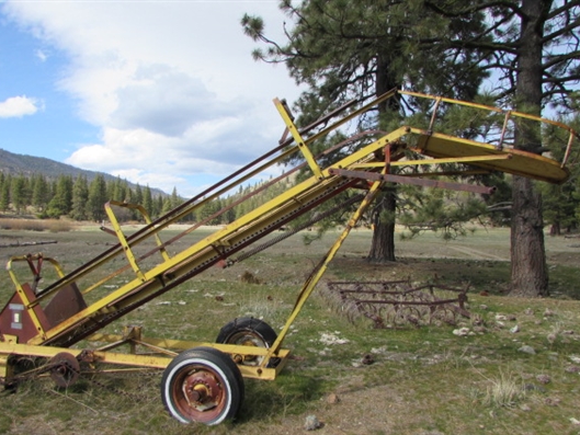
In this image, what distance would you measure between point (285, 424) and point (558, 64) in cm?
1291

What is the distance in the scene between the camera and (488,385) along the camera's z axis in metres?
5.58

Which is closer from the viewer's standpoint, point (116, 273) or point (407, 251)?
point (116, 273)

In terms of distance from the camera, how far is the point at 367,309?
32.0 feet

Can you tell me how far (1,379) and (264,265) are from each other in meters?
14.7

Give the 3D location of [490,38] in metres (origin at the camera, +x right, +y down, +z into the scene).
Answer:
(5.67, -5.06, 13.12)

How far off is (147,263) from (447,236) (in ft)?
51.4

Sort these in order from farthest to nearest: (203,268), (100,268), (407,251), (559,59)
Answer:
(407,251)
(100,268)
(559,59)
(203,268)

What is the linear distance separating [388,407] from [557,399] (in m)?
1.89

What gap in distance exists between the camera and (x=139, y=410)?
4.96m

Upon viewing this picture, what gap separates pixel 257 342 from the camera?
20.9ft

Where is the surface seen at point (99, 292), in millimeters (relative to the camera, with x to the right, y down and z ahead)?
(-5644, 2206, 13395)

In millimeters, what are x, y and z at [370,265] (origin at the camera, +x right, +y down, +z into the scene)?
(3298, 1992, 19005)

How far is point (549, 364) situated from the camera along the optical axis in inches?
252

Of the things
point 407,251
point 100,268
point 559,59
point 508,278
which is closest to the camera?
point 559,59

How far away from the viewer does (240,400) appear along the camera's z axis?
4.52 m

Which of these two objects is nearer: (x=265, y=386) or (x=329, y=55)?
(x=265, y=386)

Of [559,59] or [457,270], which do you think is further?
[457,270]

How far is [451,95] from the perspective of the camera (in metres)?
14.2

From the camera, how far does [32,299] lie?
18.1ft

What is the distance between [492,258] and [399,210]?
1692 centimetres

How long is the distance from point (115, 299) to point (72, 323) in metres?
0.65

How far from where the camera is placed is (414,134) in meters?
4.86
